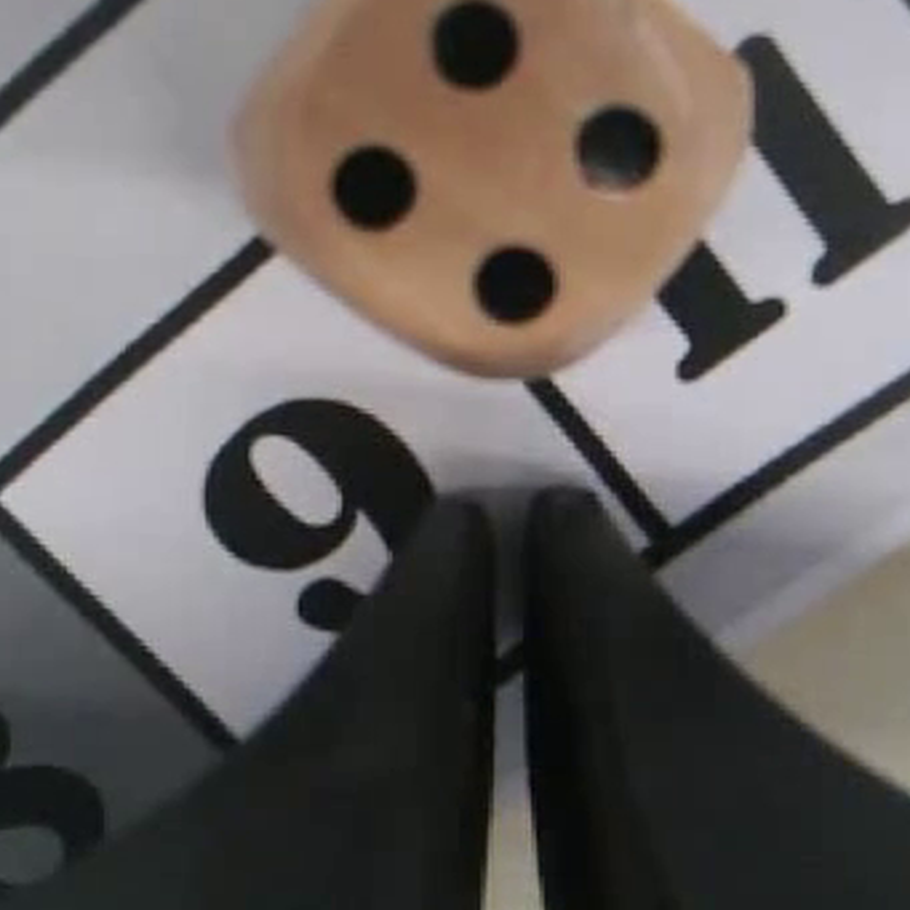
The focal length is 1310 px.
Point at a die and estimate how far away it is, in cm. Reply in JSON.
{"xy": [492, 140], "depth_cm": 8.5}
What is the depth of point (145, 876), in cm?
6.1
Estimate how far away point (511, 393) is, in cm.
12.1
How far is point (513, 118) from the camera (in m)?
0.085
